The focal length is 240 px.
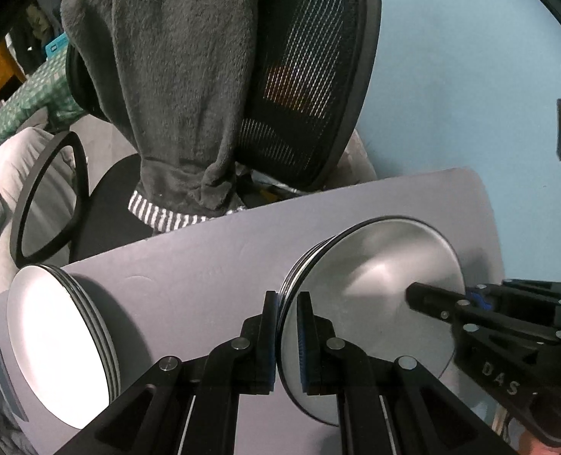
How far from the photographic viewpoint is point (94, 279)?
0.17 meters

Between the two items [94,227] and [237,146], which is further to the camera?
[94,227]

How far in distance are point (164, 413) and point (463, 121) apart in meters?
0.42

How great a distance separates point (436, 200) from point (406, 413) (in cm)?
25.1

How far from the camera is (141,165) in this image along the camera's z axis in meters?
0.38

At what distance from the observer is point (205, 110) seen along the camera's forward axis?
25.0 centimetres

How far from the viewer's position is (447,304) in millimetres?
92

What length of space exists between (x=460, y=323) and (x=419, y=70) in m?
0.40

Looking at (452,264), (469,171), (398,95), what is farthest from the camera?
(398,95)

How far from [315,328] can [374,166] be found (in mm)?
510

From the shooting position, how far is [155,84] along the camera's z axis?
219 millimetres

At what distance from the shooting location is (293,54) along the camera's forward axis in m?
0.17

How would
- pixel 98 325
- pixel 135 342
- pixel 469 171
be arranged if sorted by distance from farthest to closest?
pixel 469 171 → pixel 135 342 → pixel 98 325

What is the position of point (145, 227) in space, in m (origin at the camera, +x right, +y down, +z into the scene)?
(-0.248, -0.002, 0.379)

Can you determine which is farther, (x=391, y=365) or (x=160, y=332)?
(x=160, y=332)

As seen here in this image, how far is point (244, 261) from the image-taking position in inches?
7.51

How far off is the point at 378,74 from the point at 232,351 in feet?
1.70

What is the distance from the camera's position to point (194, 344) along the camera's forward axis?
0.17m

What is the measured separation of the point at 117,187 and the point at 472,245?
0.61m

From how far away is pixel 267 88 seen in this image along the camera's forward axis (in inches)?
8.36

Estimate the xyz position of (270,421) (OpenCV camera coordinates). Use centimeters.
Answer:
(-1.1, 18.2, 16.4)

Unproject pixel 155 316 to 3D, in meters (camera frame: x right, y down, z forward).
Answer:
(-0.109, 0.076, 0.171)

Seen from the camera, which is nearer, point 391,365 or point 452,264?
point 391,365
